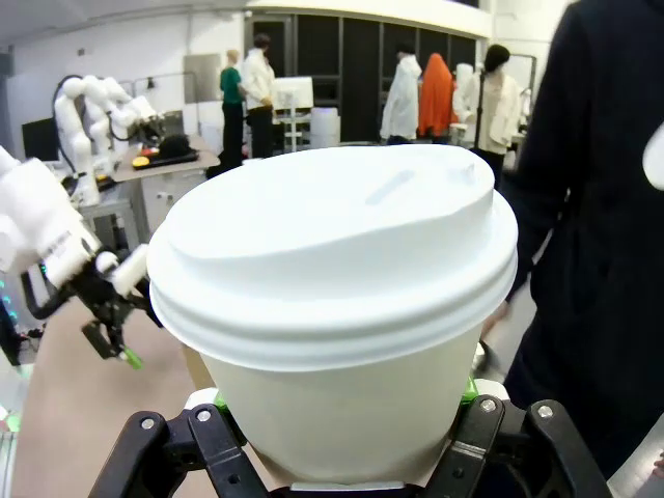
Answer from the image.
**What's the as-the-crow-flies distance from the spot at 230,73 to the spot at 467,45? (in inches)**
Roughly 220 in in a straight line.

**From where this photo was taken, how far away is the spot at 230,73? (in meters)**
Roughly 4.20 m from the viewpoint.

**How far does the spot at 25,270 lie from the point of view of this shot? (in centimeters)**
Somewhere near 44 cm.

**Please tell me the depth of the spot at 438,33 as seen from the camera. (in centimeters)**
Estimated at 667 cm.

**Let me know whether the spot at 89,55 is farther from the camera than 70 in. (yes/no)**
yes

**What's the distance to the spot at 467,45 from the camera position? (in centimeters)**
701 cm or so.

